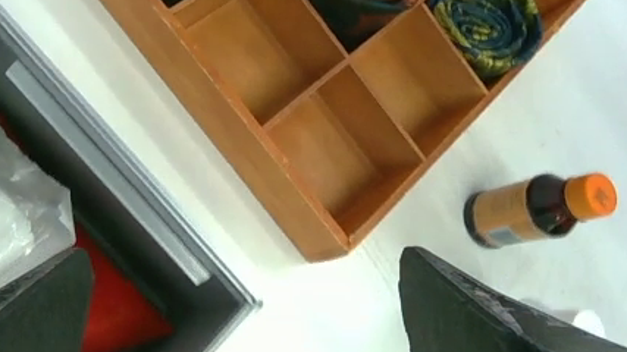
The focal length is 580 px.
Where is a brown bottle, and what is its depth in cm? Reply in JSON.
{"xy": [541, 207], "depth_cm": 37.6}
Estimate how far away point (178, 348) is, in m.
0.248
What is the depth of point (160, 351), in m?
0.265
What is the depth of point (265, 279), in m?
0.358
